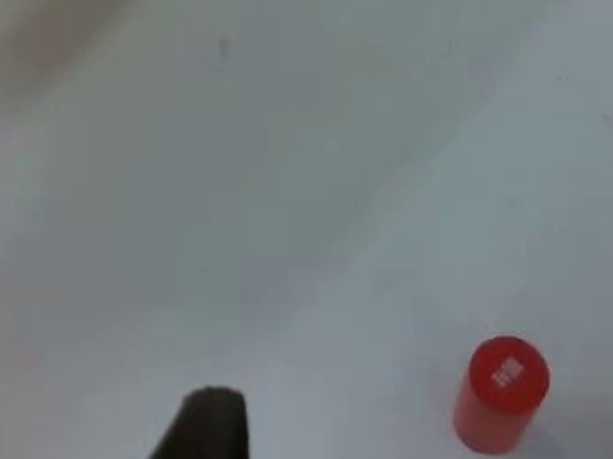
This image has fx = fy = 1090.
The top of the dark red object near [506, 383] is 0.060 meters above the tabletop.
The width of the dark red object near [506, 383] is 0.026 meters.
